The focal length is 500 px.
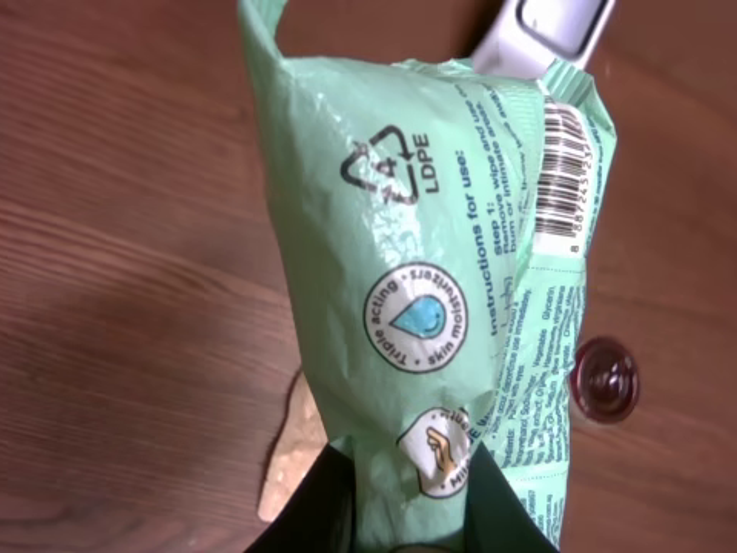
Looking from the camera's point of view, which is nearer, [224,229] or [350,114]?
[350,114]

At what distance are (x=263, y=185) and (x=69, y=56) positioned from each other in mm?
150

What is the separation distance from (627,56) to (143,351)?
21.97 inches

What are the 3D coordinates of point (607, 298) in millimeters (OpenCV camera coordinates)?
(230, 22, 465)

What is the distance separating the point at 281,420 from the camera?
0.351 metres

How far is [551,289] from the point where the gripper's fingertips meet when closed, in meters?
0.047

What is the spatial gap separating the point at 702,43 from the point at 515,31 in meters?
0.352

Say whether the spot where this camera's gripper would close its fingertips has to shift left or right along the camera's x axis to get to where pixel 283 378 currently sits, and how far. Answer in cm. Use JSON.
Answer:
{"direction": "left", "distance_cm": 6.5}

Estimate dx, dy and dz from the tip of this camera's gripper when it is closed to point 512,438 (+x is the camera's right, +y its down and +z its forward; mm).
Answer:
(26, 2, 14)

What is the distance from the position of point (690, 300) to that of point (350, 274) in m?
0.552

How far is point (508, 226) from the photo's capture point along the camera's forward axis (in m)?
0.077

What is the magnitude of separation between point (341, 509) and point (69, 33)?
39.8 cm

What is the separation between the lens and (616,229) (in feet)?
1.587

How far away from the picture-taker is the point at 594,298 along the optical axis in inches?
18.12

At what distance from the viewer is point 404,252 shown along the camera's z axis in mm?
68

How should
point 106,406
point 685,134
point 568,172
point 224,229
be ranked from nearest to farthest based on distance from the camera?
point 568,172, point 106,406, point 224,229, point 685,134

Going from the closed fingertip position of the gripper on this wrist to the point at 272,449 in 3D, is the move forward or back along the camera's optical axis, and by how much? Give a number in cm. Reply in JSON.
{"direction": "forward", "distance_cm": 25.1}

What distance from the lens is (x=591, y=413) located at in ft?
1.115

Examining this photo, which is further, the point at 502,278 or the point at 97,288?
the point at 97,288

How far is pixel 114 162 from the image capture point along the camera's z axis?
1.133 feet

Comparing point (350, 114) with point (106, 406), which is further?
point (106, 406)

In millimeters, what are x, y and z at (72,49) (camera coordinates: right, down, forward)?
(-199, -153, 349)

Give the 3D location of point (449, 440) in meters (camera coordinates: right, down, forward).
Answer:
(0.011, 0.023, 0.069)

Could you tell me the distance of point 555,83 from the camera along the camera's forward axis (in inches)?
3.84

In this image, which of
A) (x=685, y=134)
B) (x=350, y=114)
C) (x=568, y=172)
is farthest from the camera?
(x=685, y=134)

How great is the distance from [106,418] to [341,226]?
311 mm

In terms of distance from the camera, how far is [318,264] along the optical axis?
7.1cm
